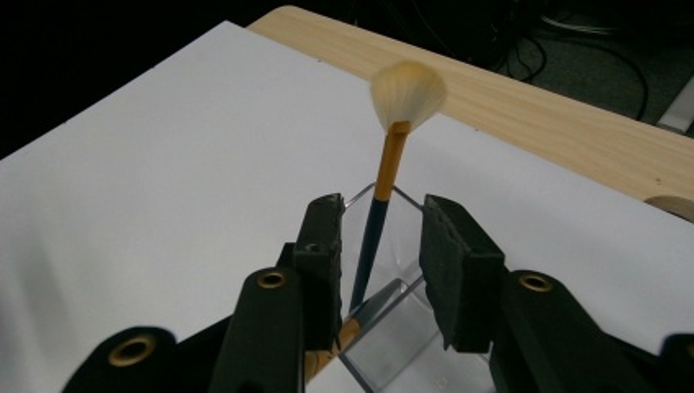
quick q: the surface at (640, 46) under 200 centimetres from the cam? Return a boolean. True
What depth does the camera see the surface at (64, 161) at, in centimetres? The camera is 38.5 centimetres from the surface at (64, 161).
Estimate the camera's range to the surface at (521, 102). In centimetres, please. Around 33.8 centimetres.
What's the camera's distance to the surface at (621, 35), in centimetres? About 134.1 centimetres.
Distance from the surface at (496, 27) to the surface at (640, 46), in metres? Around 0.534 metres, point to point.
